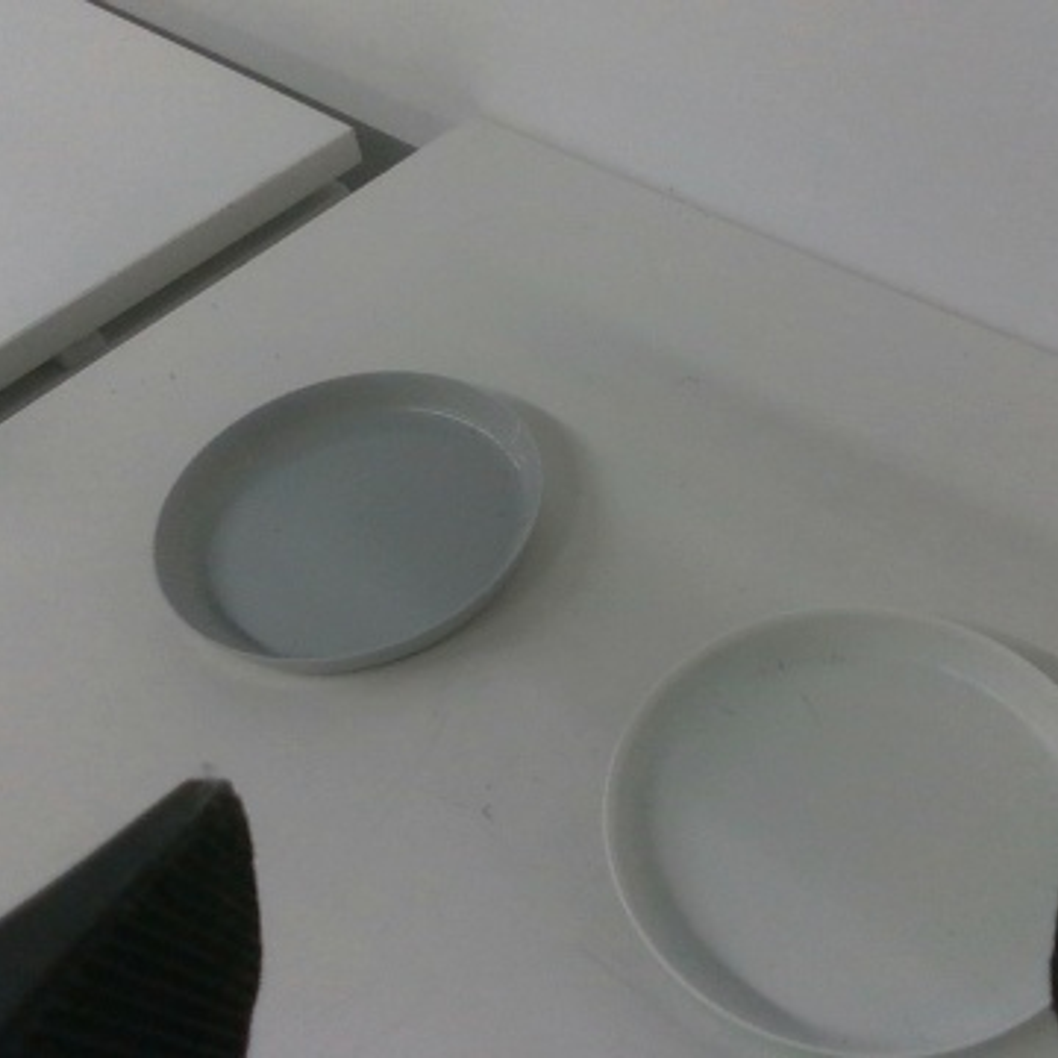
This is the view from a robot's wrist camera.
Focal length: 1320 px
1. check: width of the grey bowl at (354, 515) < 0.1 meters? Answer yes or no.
No
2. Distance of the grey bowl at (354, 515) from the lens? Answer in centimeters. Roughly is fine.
Approx. 63 centimeters
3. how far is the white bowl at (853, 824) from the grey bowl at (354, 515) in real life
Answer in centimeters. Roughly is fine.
Approx. 27 centimeters
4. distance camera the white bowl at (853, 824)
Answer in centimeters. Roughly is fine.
Approx. 49 centimeters
